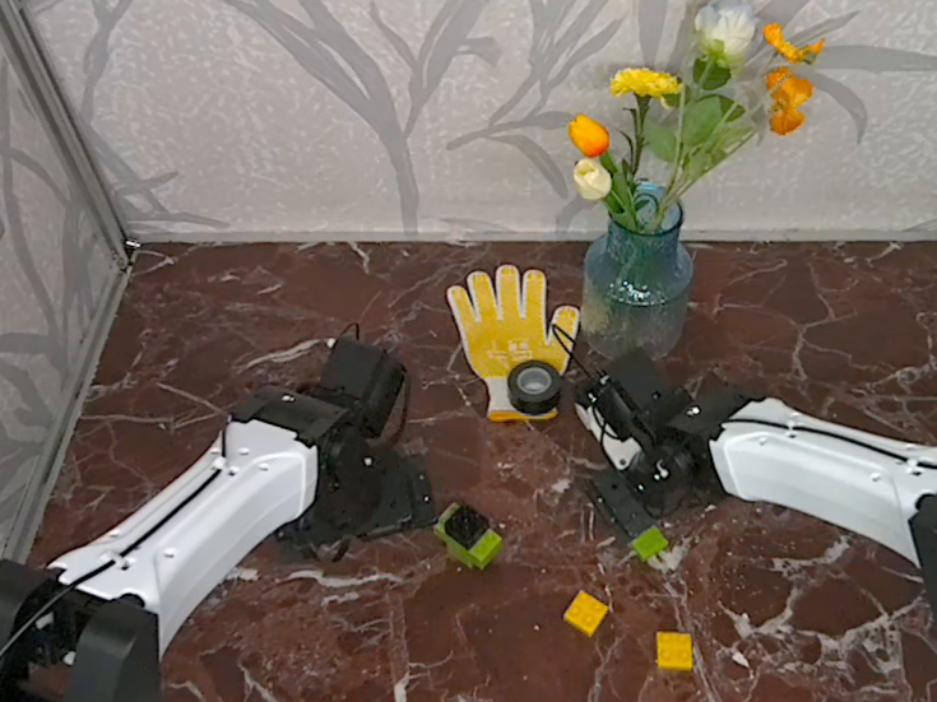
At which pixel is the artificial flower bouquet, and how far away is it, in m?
(677, 135), 0.968 m
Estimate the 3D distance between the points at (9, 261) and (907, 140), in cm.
106.6
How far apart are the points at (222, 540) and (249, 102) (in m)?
0.706
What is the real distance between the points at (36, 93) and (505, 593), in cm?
75.6
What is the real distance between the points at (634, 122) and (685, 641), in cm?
52.2
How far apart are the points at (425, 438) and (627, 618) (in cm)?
29.5
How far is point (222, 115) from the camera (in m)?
1.126
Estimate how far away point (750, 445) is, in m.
0.651
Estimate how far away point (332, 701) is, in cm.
85.9
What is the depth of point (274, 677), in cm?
87.7
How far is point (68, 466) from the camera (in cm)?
102.6
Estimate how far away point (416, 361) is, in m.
1.112
